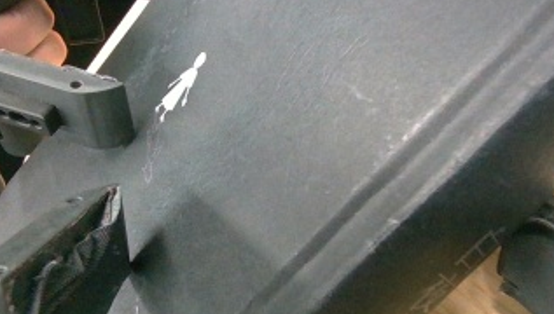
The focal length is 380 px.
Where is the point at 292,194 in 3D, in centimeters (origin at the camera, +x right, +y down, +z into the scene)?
(0.3, 0.8, 7.8)

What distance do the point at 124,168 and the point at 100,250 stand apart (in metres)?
0.05

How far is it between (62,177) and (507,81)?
0.483 ft

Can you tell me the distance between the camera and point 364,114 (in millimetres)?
75

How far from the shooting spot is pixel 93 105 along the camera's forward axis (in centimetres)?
10.4

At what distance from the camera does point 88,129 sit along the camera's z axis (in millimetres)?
109

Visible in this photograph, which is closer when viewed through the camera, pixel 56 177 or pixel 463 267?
pixel 463 267

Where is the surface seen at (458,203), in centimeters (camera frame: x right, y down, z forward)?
(3.2, 0.8, 6.6)

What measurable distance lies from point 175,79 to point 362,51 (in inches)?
2.57

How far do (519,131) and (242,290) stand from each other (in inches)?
2.32

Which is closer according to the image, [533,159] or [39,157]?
[533,159]

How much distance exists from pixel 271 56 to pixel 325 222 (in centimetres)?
4.8

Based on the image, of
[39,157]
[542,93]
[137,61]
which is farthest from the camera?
[39,157]

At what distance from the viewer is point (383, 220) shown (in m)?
0.07

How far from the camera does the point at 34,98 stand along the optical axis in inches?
4.21

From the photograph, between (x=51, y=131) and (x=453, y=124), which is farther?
(x=51, y=131)

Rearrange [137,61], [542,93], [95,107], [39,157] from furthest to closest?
[39,157] → [137,61] → [95,107] → [542,93]

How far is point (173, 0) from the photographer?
0.473ft

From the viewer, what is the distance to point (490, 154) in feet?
0.21

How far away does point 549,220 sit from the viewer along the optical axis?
67 millimetres

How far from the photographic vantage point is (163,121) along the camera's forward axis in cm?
11.8

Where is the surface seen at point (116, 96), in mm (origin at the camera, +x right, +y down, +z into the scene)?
(-45, -17, 107)
